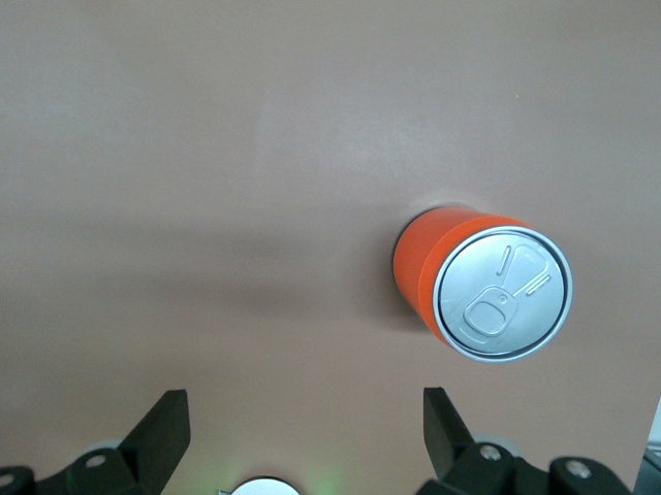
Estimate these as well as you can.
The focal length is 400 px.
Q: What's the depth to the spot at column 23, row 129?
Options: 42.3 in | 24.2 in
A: 24.2 in
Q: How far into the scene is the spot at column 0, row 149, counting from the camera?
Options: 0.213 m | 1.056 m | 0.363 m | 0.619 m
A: 0.619 m
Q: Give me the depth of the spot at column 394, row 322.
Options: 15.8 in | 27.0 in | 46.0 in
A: 27.0 in
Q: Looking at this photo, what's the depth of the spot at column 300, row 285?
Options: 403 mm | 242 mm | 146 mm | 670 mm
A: 670 mm
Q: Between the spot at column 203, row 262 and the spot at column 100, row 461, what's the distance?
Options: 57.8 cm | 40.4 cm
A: 57.8 cm
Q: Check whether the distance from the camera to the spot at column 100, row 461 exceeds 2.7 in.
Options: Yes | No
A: Yes
